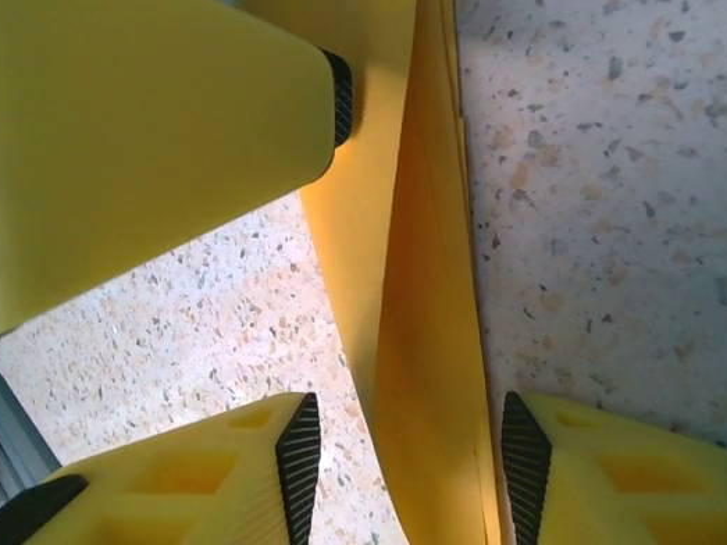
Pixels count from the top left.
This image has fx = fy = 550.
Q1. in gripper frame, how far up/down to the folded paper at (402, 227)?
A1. up by 1.0 inches

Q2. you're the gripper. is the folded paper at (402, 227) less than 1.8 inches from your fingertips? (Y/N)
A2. Y

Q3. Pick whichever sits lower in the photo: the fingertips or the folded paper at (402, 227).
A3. the fingertips

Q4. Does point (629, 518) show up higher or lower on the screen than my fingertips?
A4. lower

